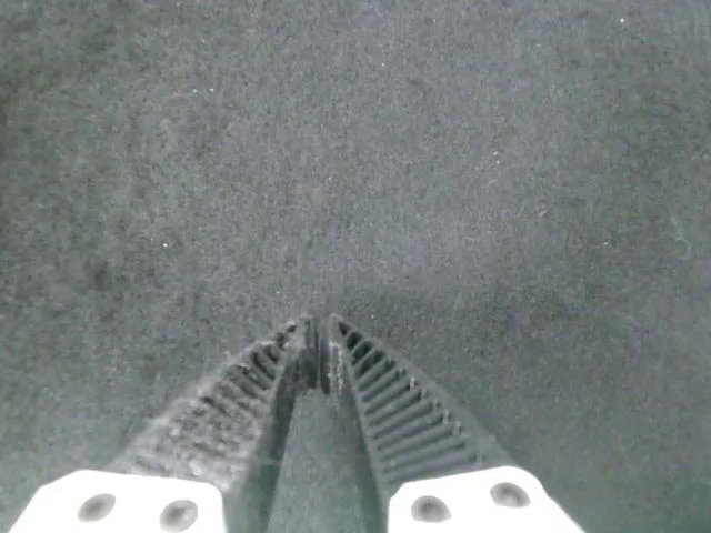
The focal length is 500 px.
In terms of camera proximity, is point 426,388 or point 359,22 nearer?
point 426,388

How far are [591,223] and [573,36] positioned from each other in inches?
2.34

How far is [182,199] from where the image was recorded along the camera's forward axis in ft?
0.489

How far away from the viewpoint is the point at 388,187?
0.153 meters

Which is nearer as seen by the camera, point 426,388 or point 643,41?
point 426,388

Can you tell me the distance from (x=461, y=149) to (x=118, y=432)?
4.93 inches

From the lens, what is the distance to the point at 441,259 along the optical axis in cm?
15.0

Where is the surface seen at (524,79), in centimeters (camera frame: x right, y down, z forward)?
(5.4, -5.6, 15.7)

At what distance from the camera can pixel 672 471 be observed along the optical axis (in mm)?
145

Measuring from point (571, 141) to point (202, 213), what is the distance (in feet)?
0.373

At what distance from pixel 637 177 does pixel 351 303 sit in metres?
0.095

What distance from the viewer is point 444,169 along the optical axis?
15.4cm

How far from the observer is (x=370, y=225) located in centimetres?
15.1

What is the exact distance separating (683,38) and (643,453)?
0.419ft

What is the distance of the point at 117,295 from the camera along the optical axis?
5.53 inches

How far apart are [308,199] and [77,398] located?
8.3 centimetres

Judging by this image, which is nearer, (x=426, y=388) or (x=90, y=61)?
(x=426, y=388)

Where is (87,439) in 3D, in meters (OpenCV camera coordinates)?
(-0.068, 0.047, 0.132)

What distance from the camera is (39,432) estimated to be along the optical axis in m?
0.133

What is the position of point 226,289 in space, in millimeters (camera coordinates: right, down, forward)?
(-35, 8, 142)

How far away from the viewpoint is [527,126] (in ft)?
0.511
